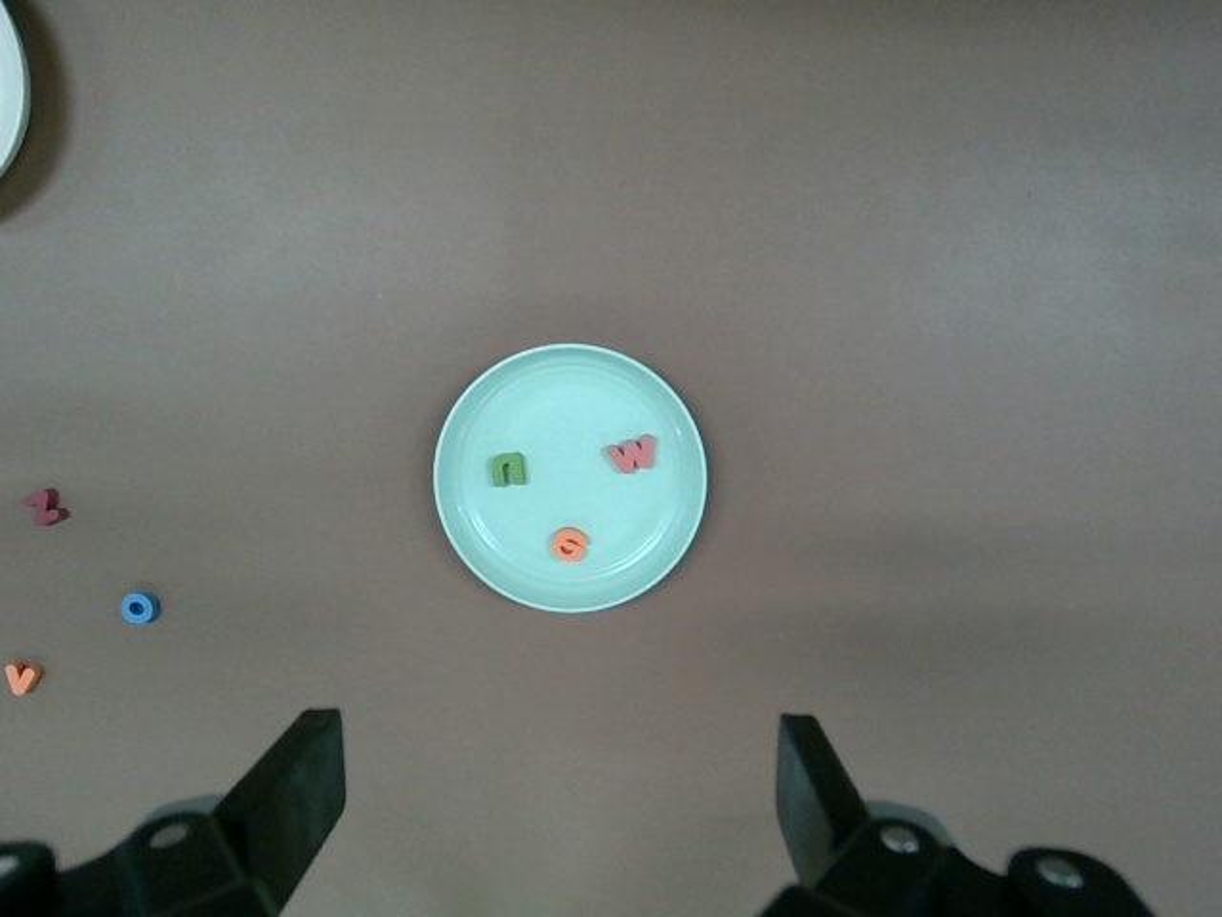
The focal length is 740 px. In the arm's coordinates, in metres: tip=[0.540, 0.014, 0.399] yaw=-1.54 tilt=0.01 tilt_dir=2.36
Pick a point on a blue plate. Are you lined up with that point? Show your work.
Blue plate: at (569, 472)
Spot straight below the gripper: (601, 475)
Error right in the picture ≈ -0.023 m
Error up in the picture ≈ 0.003 m
Picture right, in the arm's axes = (cos(yaw), sin(yaw)) = (cos(-1.54), sin(-1.54)) = (0.031, -1.000)
Picture up, in the arm's axes = (-sin(yaw), cos(yaw)) = (1.000, 0.031)
Move = error right × picture right + error up × picture up = -0.023 × (0.031, -1.000) + 0.003 × (1.000, 0.031) = (0.002, 0.023) m
Target = tip + move = (0.540, 0.014) + (0.002, 0.023) = (0.542, 0.037) m
Distance to move = √(0.002² + 0.023²) = 0.023 m
Lined up (within 0.02 m)? 0.023 ≥ 0.02, so no
